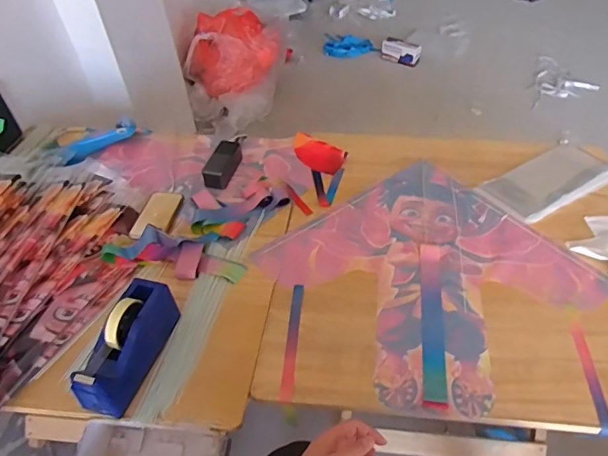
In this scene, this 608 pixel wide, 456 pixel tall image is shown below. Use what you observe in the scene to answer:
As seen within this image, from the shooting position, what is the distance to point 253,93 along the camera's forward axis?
2.232 m

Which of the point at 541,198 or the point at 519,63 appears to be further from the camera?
the point at 519,63

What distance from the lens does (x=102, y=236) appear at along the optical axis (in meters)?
0.977

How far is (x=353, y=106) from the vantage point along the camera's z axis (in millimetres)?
2319

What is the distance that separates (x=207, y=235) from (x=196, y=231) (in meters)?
0.028

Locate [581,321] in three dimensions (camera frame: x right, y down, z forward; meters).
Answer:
(0.503, 0.169, 0.823)

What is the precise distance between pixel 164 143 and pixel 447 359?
0.872 m

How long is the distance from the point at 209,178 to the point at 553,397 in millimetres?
817

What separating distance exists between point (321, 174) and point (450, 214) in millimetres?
321

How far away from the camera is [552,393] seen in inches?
28.58

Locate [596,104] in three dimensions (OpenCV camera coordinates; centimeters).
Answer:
(142.2, -60.3, 220.7)

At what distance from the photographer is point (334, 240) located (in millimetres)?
996

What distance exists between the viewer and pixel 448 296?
86.8cm

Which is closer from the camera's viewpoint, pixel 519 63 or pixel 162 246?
pixel 162 246

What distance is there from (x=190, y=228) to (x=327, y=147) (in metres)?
0.404

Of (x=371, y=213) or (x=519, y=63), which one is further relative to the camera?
(x=519, y=63)

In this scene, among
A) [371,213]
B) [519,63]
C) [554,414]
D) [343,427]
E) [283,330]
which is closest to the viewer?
[343,427]

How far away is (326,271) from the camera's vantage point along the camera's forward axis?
940 mm

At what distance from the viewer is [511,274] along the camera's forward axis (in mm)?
906

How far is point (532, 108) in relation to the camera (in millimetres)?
2201

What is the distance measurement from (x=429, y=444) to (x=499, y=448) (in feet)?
0.531

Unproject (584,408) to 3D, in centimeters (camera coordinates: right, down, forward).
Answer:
(43.4, 27.9, 70.4)

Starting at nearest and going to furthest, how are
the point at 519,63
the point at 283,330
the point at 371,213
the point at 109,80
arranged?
the point at 283,330
the point at 371,213
the point at 109,80
the point at 519,63
